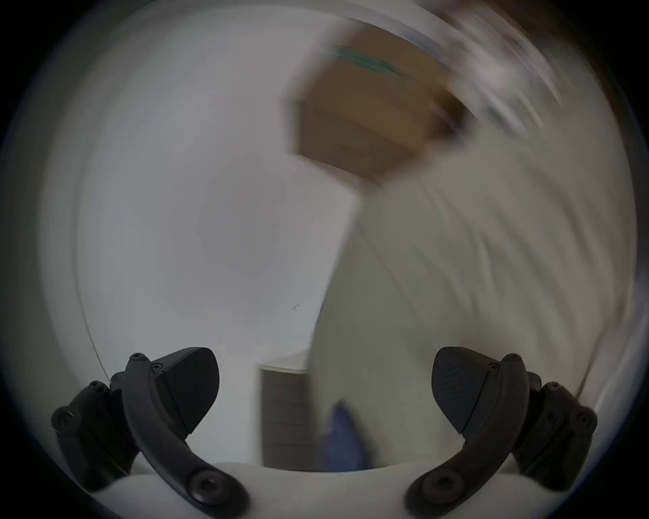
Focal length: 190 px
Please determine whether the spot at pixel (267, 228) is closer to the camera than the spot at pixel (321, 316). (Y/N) Y
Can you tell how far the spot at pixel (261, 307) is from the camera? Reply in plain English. Roughly 124.6 cm from the viewpoint.
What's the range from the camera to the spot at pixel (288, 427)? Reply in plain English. Maybe 83.4 cm.
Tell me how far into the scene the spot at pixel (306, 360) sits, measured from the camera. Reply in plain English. Depth: 143.0 cm.
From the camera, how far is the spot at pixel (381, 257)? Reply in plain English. Roughly 66.3 cm.
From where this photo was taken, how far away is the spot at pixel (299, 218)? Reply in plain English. Its depth is about 112.2 cm.
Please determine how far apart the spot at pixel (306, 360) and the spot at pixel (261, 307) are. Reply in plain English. Looks like 60.2 cm.
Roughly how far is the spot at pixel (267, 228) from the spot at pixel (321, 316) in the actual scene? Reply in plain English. The distance is about 70.8 cm.
